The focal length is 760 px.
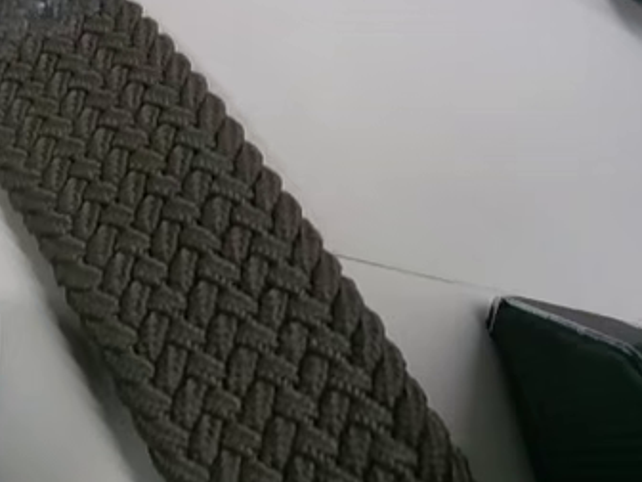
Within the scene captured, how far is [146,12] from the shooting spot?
11.5 cm

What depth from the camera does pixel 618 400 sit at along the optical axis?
2.93 inches

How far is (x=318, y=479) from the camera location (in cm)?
7.7

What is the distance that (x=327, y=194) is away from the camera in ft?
0.36

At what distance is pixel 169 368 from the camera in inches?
3.16

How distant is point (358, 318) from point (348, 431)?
0.01 metres

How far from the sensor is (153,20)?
0.374ft

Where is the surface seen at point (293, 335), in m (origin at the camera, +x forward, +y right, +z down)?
(0.083, -0.003, 0.010)

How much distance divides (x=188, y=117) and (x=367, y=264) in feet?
0.10

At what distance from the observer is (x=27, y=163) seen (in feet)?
0.32

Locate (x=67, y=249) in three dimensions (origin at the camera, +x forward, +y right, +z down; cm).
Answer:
(8.5, -3.0, 0.1)

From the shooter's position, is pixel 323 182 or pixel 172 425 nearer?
pixel 172 425

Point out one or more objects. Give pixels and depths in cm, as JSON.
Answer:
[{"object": "braided belt", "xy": [190, 303], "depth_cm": 8.4}]

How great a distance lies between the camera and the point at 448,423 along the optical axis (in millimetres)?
101

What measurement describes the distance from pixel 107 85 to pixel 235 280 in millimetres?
36

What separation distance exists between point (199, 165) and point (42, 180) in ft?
0.07

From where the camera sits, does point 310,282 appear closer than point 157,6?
Yes
